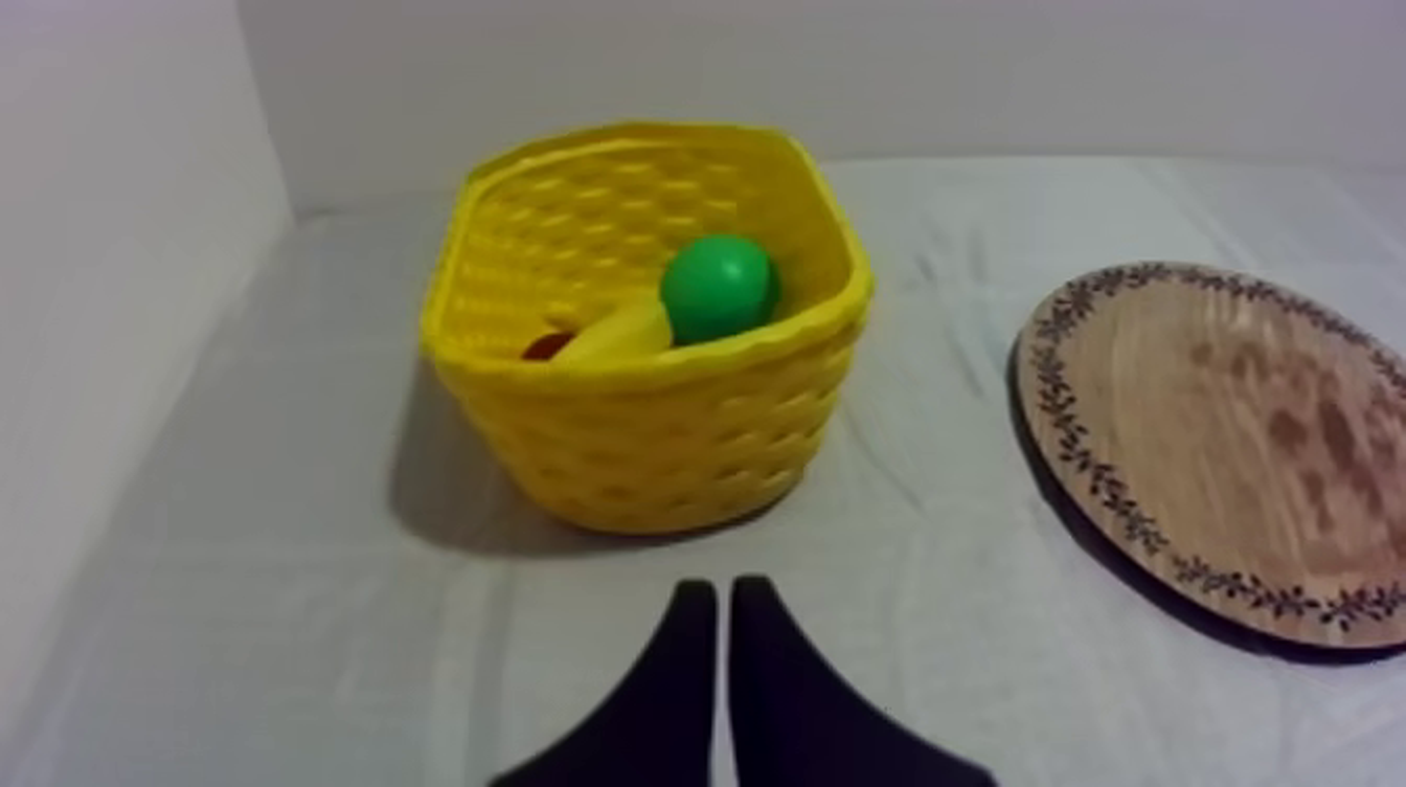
Input: Is the basket @ (x=647, y=430) more than 10 cm wide?
Output: yes
Input: For the green fruit @ (x=718, y=285) to reach the basket @ (x=647, y=430), which vertical direction in the image does it need to move?
Output: down
